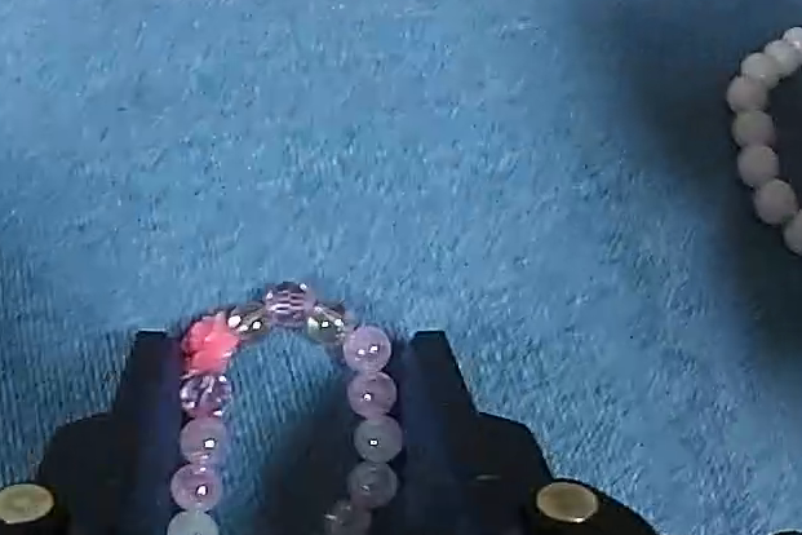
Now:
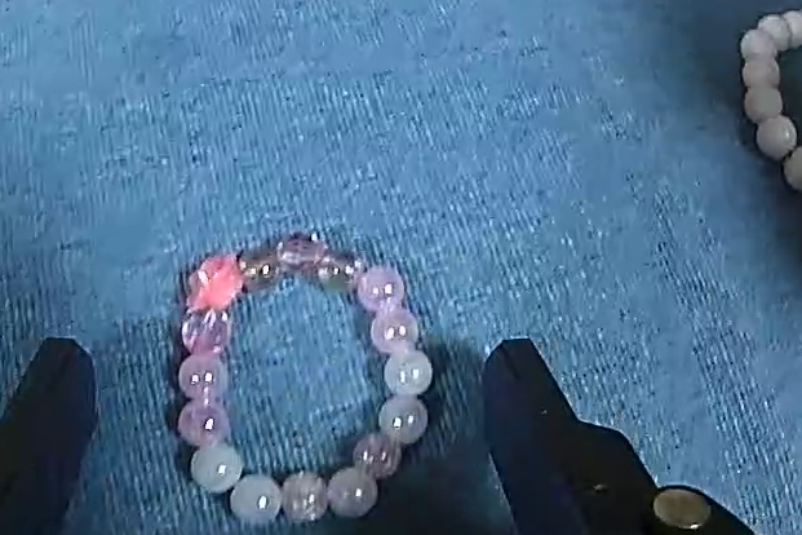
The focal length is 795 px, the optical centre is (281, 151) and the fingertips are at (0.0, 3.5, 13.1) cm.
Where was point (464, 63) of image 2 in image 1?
[439, 117]
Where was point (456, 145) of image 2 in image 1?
[428, 208]
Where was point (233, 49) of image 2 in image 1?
[197, 103]
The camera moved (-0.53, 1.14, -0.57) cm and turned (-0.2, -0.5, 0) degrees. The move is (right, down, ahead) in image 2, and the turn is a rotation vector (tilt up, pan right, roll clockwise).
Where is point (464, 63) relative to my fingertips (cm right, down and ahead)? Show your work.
Same point in image 1: (439, 117)
Lens distortion: small
Without the rotation = (439, 117) rotated by (0.2, 0.5, 0) degrees = (446, 114)
Parallax in y = 114 − 63 = 51 px
Pixels from centre = 114 − 151 = -37 px
Depth = (focal length × move down − pixels from centre × move ahead) / parallax = (795 × 1.14 − (-37) × (-0.57)) / 51 = (906.3 − 21.09) / 51 = 885.21 / 51 = 17.4 cm
Right of the camera = (x − centre x) × depth / focal length = (464 − 281) × 17.4 / 795 = 4.0 cm
Down from the camera = (y − centre y) × depth / focal length = (63 − 151) × 17.4 / 795 = -1.9 cm
From the fingertips = (right, down, depth) − fingertips = (4.0, -1.9, 17.4) − (0.0, 3.5, 13.1) = (4.0, -5.4, 4.3) cm
Between the fingers? no
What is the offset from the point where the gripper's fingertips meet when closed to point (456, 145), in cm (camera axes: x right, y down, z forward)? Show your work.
Same point in image 1: (428, 208)
Lens distortion: small
Without the rotation = (428, 208) rotated by (0.2, 0.5, 0) degrees = (435, 205)
Parallax in y = 205 − 145 = 60 px
Pixels from centre = 205 − 151 = 54 px
Depth = (focal length × move down − pixels from centre × move ahead) / parallax = (795 × 1.14 − 54 × (-0.57)) / 60 = (906.3 − (-30.78)) / 60 = 937.08 / 60 = 15.6 cm
Right of the camera = (x − centre x) × depth / focal length = (456 − 281) × 15.6 / 795 = 3.4 cm
Down from the camera = (y − centre y) × depth / focal length = (145 − 151) × 15.6 / 795 = -0.1 cm
From the fingertips = (right, down, depth) − fingertips = (3.4, -0.1, 15.6) − (0.0, 3.5, 13.1) = (3.4, -3.6, 2.5) cm
Between the fingers? no
